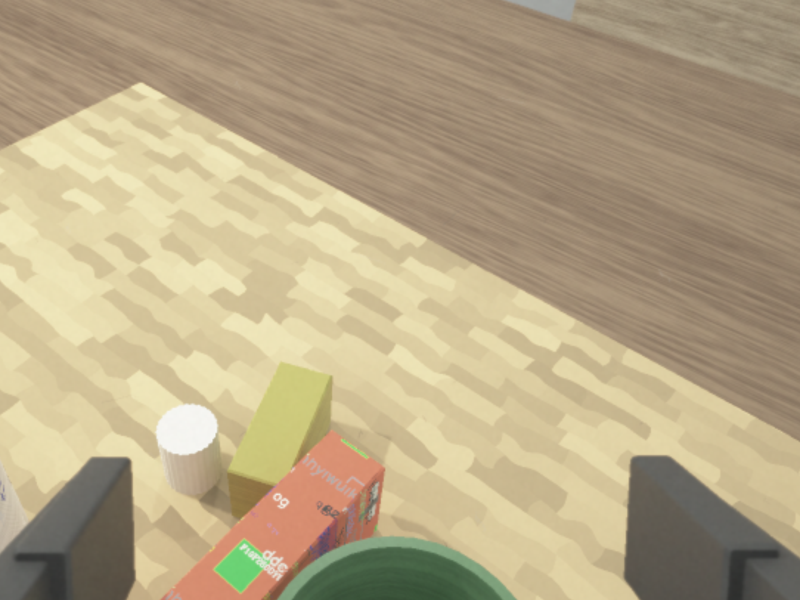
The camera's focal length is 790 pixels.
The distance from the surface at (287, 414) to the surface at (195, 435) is 3.4 centimetres.
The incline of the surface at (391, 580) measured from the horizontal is 90°.
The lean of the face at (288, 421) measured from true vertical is 90°.
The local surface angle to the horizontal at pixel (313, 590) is 90°.
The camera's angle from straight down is 45°.
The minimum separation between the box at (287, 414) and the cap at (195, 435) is 1.1 centimetres.
